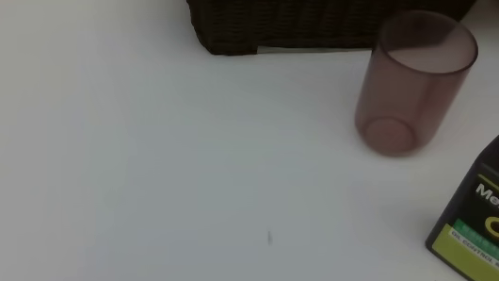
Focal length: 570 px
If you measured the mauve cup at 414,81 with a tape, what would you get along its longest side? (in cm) Around 11.5 cm long.
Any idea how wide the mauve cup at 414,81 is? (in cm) Something like 6.7 cm.
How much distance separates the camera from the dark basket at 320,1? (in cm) About 50.4 cm from the camera.
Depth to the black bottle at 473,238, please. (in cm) Approximately 37.6 cm.
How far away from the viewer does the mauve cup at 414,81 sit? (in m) It's roughly 0.410 m from the lens.
